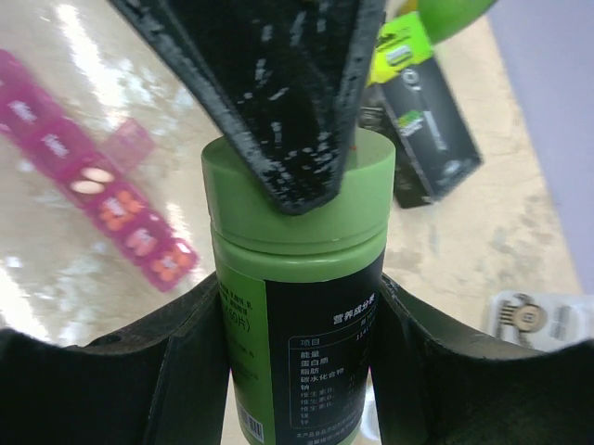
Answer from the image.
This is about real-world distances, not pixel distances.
- Euclidean the spot at (22,131)–the spot at (578,75): 61.2 cm.
- deeper of the spot at (510,52) and the spot at (22,328): The spot at (510,52).
- the spot at (169,96) depth beyond the spot at (71,326): 4.1 cm.
- range the spot at (71,326) to the spot at (22,328): 3.0 cm.
- measured depth of the spot at (578,75): 47.4 cm.
- the spot at (507,126) camera distance: 52.5 cm.
- the spot at (22,131) camera distance: 24.5 cm.
- line length the spot at (169,96) to the spot at (507,126): 46.4 cm.
